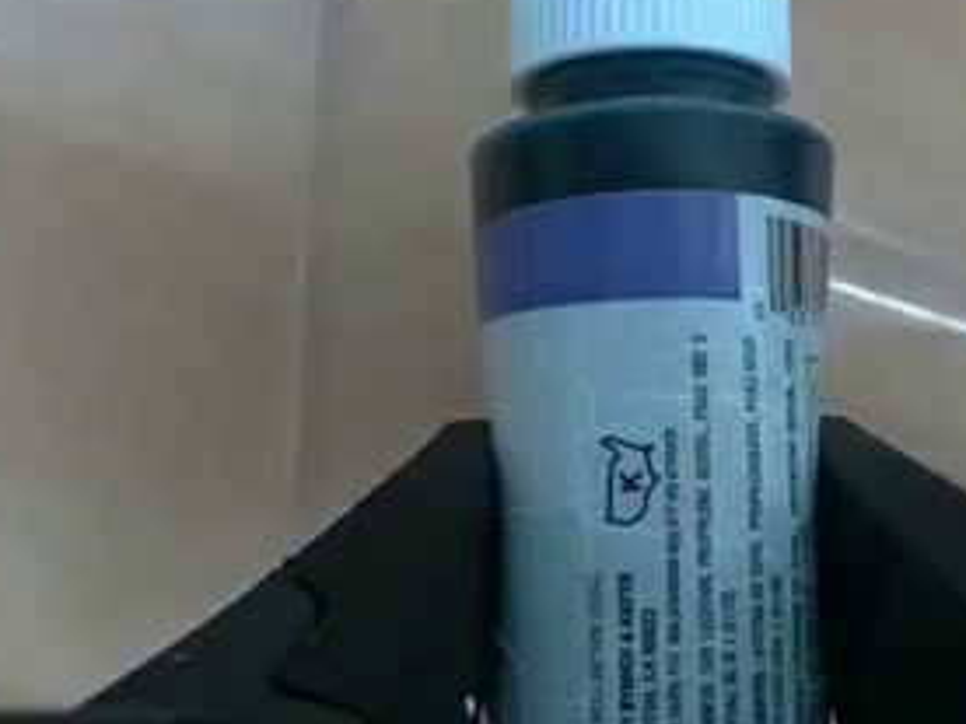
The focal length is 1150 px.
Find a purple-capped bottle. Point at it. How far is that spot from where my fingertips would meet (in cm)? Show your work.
Where the fingertips would meet: pixel (669, 485), depth ≈ 10.9 cm
Purple-capped bottle: pixel (656, 180), depth ≈ 9.2 cm
Ahead = object depth - fingertip depth = 9.2 - 10.9 = -1.7 cm
Right of the fingertips ≈ -0.3 cm
Down from the fingertips ≈ -2.7 cm
Distance = sqrt(ahead^2 + right^2 + down^2) = sqrt((-1.7)^2 + (-0.3)^2 + (-2.7)^2) = 3.2 cm
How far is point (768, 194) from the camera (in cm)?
9.4
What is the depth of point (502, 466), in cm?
9.5
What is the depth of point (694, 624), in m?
0.087
